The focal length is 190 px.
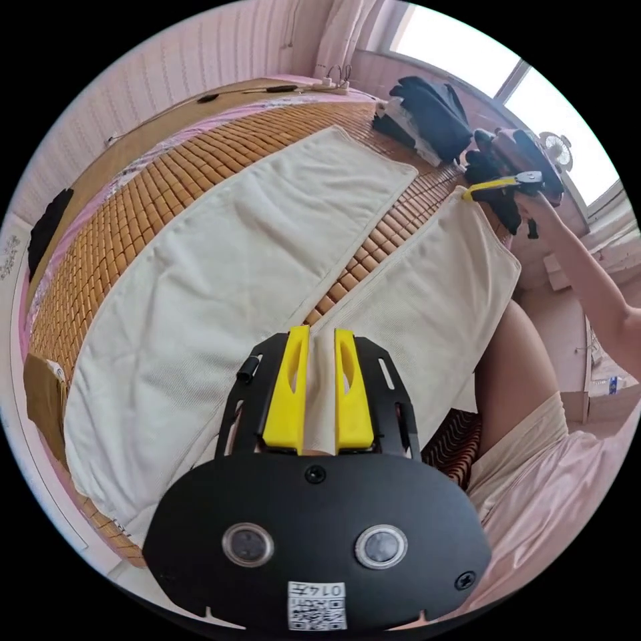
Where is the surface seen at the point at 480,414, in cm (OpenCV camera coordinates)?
(33.1, 18.2, 28.0)

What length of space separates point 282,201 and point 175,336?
10.30 inches

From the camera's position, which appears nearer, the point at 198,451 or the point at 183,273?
the point at 198,451

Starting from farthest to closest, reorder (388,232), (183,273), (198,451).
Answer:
(388,232) > (183,273) > (198,451)

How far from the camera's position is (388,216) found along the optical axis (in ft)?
0.976

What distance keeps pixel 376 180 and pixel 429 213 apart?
0.432 ft

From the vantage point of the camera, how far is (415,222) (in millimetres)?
305

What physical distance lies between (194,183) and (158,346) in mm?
339

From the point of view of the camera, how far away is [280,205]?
266mm

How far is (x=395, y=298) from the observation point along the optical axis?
260 millimetres

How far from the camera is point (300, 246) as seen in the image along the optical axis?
0.256 meters

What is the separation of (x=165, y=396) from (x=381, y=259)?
36.7cm

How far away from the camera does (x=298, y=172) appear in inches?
11.28

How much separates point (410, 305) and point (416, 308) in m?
0.012

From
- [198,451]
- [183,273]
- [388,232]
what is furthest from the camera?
[388,232]

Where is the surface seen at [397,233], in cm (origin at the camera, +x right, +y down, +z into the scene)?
(13.4, -16.5, 29.2)

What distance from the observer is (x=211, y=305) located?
221 mm

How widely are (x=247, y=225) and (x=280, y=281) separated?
11.6 centimetres

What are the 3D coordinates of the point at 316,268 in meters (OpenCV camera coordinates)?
(-0.008, -0.080, 0.251)

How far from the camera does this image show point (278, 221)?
0.850 ft

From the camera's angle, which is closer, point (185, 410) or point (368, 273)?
point (185, 410)

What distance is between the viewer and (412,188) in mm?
332
